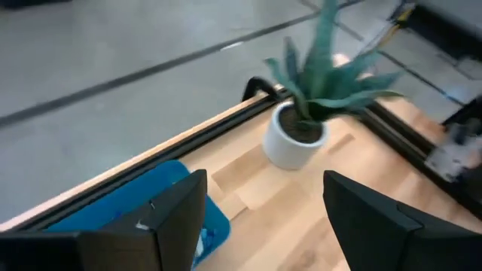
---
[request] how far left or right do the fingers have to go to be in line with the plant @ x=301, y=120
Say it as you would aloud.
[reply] Right: three inches
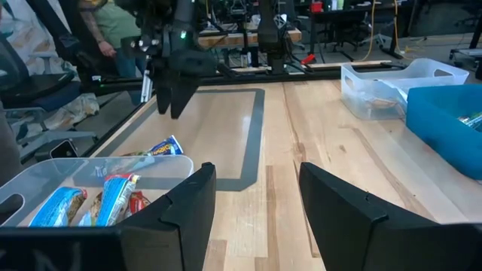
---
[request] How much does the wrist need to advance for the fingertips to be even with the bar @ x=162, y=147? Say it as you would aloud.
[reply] Eleven inches
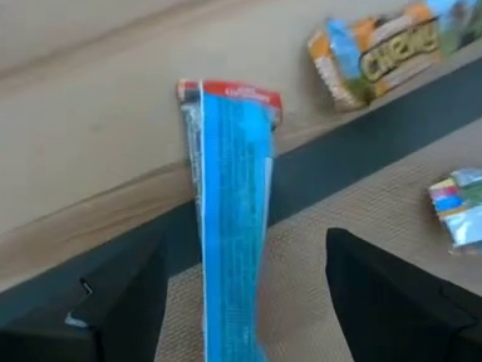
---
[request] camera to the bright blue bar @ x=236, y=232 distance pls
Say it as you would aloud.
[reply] Five inches
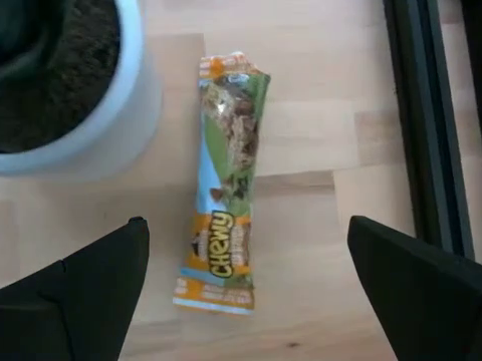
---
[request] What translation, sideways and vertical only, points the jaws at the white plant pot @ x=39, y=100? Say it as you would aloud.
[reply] Left: three inches / up: two inches
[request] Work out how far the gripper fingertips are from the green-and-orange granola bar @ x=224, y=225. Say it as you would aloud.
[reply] Two inches
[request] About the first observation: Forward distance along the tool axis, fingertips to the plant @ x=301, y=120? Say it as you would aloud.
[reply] Ten inches
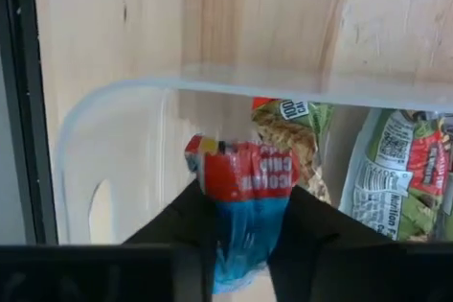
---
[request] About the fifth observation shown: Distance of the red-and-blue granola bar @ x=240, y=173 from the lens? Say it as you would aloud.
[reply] Three inches
